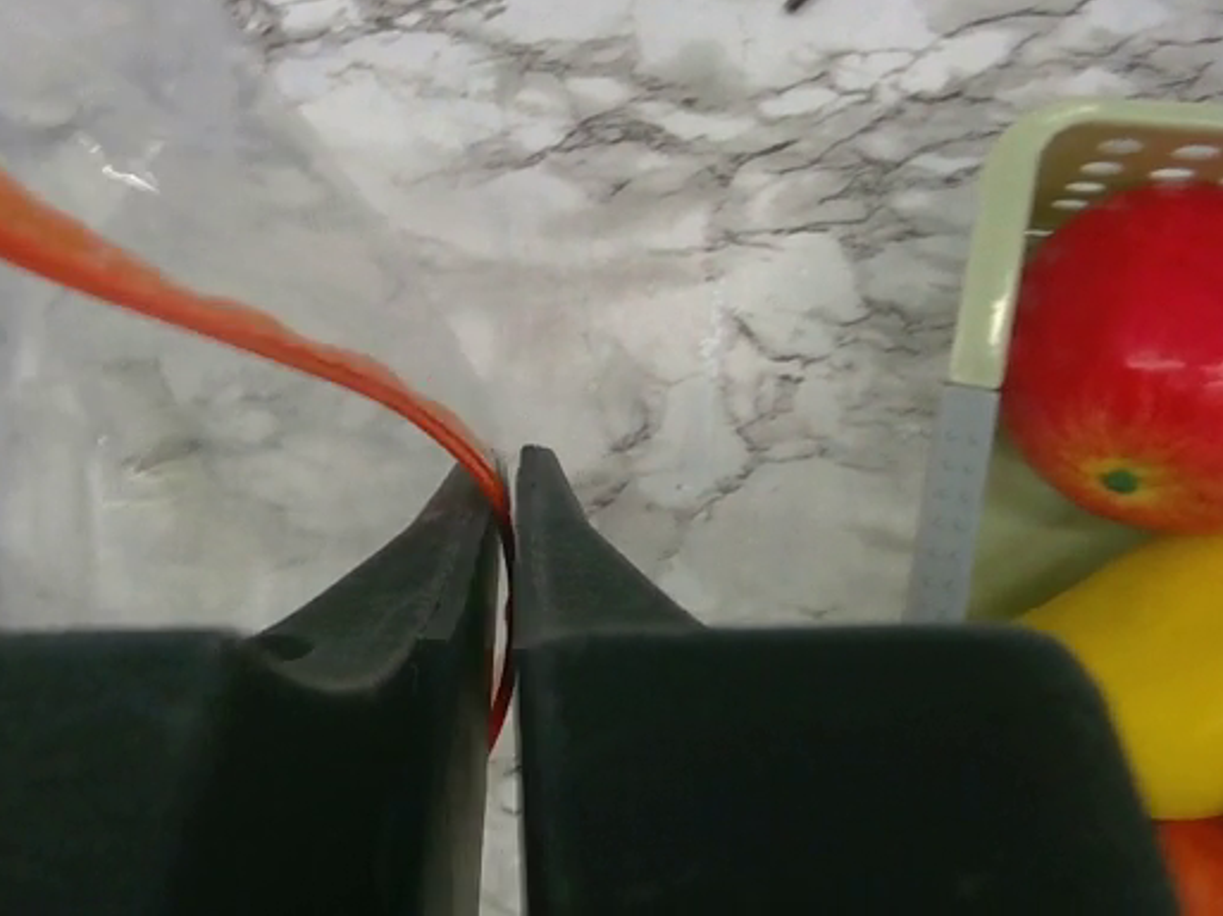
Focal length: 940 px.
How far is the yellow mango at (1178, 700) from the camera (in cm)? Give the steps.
Real span: about 6.3 cm
Opposite edges: (1154, 539), (1197, 817)
Span in the image = sqrt((1197 - 1154)^2 + (817 - 539)^2) = 281 px
Distance from the camera = focal length * real span / span in the image = 940 * 6.3 / 281 = 21.1 cm
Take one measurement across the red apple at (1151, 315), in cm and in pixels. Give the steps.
Real span: about 8.0 cm
Opposite edges: (1151, 187), (1151, 530)
Span in the image = 530 - 187 = 343 px
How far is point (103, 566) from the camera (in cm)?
36.7
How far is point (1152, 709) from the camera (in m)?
0.212
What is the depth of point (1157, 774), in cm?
21.3
